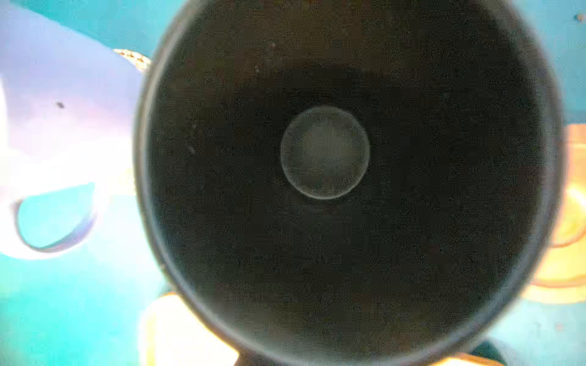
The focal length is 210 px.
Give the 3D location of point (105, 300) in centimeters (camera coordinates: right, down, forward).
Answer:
(-18.1, 11.8, 19.6)

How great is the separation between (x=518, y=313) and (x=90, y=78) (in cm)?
29.2

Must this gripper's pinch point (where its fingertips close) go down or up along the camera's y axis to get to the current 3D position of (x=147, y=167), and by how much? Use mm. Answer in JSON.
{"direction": "up", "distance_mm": 51}

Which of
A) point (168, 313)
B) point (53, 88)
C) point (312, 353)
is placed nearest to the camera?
point (312, 353)

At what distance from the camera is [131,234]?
18.3cm

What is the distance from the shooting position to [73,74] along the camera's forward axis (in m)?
0.082

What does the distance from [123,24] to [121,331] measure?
0.257 m

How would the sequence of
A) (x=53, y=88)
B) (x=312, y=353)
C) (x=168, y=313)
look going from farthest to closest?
(x=168, y=313) → (x=53, y=88) → (x=312, y=353)

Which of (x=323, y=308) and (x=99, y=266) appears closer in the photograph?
(x=323, y=308)

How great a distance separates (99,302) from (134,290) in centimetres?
4.2

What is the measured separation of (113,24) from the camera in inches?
6.33

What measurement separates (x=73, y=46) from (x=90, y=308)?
0.774ft

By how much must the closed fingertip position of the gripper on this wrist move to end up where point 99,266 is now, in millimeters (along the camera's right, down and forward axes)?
(-182, 35, 98)

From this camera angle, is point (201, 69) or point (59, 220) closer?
point (201, 69)

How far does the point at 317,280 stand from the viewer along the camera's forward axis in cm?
6.7

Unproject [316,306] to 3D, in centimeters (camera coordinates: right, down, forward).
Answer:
(0.6, 3.6, 5.7)

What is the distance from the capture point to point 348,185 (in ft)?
0.421

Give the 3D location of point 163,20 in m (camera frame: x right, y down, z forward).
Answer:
(-0.100, -0.105, 0.155)

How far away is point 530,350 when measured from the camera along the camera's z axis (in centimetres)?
15.3

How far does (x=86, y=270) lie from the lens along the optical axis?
195 millimetres

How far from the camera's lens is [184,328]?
0.612 feet

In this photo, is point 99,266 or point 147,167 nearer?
point 147,167

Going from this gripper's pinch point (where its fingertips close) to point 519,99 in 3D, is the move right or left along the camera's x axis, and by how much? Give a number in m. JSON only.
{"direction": "right", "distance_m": 0.052}

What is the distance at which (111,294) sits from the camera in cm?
19.4

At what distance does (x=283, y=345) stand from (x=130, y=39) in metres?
0.216

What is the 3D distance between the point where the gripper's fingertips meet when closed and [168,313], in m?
0.162

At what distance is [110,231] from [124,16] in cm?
16.8
